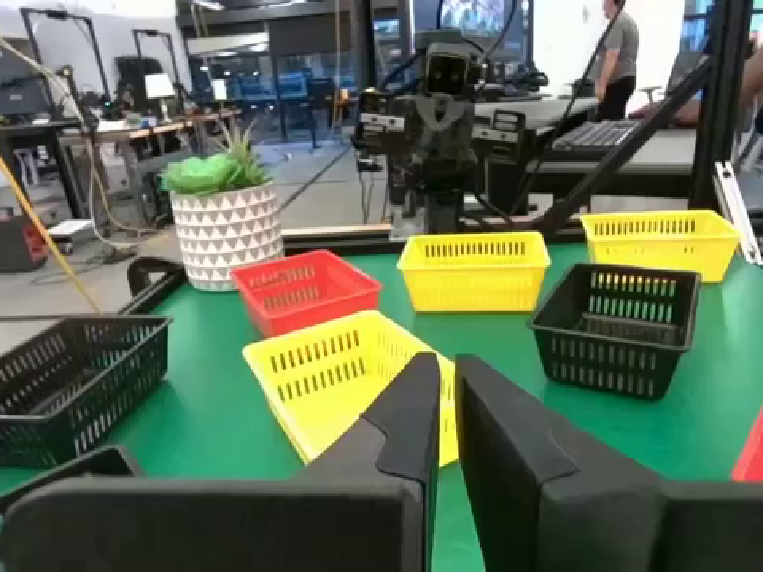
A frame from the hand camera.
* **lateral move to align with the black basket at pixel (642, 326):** 223 millimeters to the right
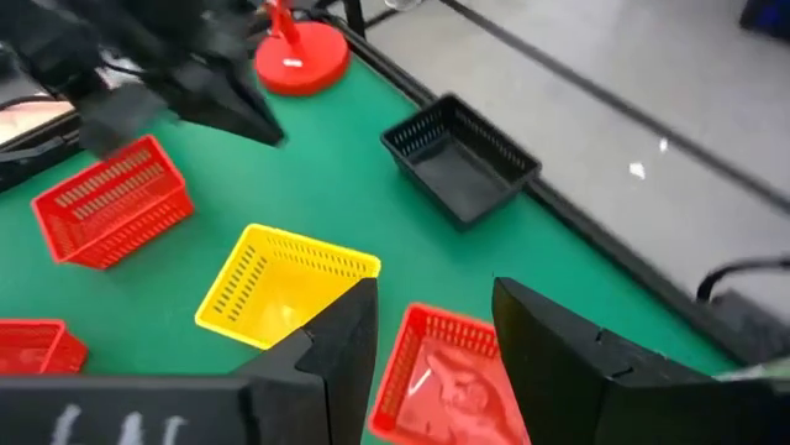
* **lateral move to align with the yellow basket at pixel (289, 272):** 128 millimeters to the left
